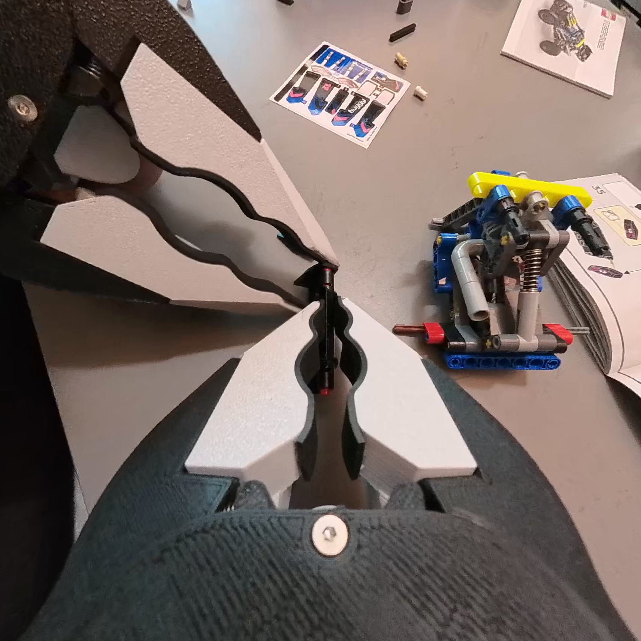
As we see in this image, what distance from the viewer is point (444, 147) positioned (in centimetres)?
22.0

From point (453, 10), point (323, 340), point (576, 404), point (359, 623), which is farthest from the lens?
point (453, 10)

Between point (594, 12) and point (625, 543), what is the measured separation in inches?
18.06

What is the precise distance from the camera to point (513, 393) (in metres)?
0.160

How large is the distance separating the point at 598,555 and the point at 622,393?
0.280ft

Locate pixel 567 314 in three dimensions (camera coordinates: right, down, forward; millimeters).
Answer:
(153, -4, 180)

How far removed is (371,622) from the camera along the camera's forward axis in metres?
0.040

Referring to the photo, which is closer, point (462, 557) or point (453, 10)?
point (462, 557)

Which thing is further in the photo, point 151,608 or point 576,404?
point 576,404

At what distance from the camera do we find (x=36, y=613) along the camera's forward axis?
124 mm

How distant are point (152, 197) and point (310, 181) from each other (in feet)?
0.314

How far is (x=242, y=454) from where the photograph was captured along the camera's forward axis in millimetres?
66

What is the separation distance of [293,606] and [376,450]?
3.2 cm

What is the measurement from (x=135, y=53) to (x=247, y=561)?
0.129 m

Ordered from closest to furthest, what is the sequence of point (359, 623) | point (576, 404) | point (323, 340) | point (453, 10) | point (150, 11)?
point (359, 623) < point (150, 11) < point (323, 340) < point (576, 404) < point (453, 10)

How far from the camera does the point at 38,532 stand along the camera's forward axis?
13.2 cm

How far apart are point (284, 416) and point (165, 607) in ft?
0.127

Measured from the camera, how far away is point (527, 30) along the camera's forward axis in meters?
0.279

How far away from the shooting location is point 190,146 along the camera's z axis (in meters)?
0.103

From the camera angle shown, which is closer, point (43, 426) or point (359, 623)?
point (359, 623)

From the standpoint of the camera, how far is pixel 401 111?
0.752 feet

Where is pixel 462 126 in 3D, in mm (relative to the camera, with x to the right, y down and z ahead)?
(109, -148, 230)

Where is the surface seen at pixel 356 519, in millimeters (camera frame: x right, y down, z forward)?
(6, 34, 51)
